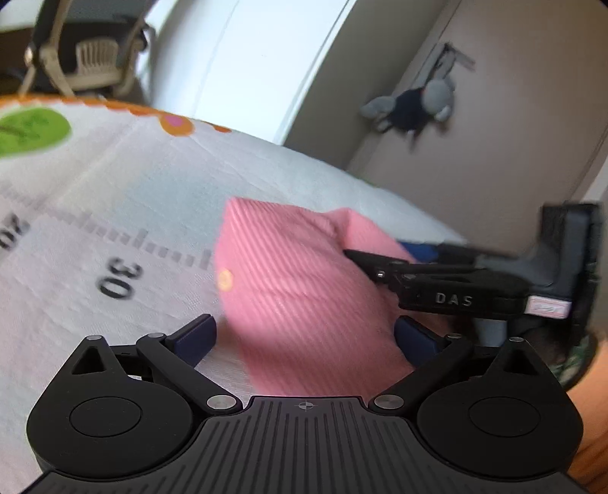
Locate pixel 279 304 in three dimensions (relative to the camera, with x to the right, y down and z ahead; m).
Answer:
(-0.013, 0.025, 0.133)

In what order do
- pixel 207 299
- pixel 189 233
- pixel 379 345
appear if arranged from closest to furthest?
pixel 379 345 → pixel 207 299 → pixel 189 233

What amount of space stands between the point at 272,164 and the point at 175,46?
941 millimetres

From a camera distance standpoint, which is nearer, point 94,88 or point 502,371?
point 502,371

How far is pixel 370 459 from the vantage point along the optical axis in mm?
43

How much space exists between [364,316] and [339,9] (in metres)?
0.712

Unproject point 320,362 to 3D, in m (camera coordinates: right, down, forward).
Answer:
(0.007, 0.051, 0.123)

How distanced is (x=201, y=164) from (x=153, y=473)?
0.279 meters

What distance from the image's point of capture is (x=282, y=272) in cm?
14.0

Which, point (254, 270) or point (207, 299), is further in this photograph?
point (207, 299)

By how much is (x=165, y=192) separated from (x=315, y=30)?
0.607m

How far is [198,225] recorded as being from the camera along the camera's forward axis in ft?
0.684

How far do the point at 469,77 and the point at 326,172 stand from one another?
905 millimetres

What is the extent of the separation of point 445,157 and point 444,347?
3.506 feet

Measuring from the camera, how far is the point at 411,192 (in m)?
1.075

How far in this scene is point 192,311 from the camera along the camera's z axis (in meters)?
0.156

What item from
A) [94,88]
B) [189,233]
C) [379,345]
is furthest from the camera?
[94,88]

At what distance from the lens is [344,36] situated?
1.799 feet

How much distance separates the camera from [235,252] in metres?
0.150

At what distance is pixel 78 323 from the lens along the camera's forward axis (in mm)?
111

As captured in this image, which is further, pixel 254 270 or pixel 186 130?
pixel 186 130

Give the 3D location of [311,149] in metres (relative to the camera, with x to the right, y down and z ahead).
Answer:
(0.018, -0.321, 0.853)

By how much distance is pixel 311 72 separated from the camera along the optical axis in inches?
23.41
